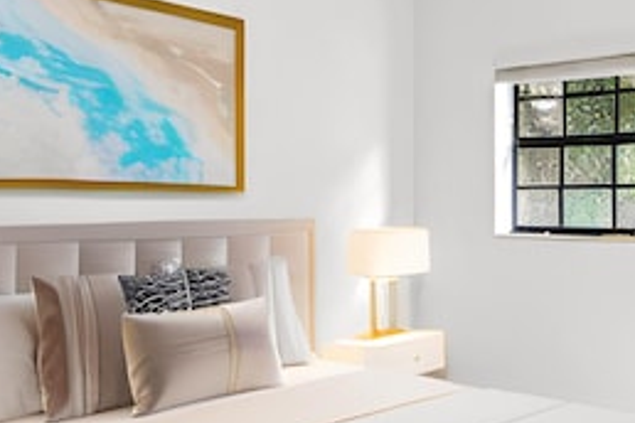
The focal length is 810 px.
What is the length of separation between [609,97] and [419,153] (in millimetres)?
1147

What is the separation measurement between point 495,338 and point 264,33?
6.33 ft

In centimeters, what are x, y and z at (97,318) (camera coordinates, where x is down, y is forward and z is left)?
(35, 282, 70)

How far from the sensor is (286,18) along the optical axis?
3994mm

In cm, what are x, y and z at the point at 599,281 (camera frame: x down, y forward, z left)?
(34, 372, -136)

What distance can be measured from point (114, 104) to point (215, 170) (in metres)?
0.53

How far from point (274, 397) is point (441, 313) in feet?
6.03

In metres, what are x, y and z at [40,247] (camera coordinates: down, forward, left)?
(0.13, 3.14, 0.97)

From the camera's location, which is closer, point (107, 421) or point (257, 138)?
point (107, 421)

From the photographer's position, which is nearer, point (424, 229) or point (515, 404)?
point (515, 404)

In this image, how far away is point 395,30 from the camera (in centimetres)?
449

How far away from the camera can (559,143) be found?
4.07 m

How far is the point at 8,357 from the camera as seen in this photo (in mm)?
2750

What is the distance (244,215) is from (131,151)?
2.05 feet

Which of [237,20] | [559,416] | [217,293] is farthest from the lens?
[237,20]

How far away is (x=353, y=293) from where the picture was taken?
4274mm

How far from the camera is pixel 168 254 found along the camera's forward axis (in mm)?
3423

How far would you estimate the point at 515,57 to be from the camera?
13.3 feet

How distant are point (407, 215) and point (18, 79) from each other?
2.18 meters

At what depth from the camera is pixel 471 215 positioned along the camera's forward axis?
4291 millimetres

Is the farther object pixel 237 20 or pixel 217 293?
pixel 237 20

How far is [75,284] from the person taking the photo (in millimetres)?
2851

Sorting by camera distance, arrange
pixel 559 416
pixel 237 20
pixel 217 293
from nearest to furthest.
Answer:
pixel 559 416, pixel 217 293, pixel 237 20
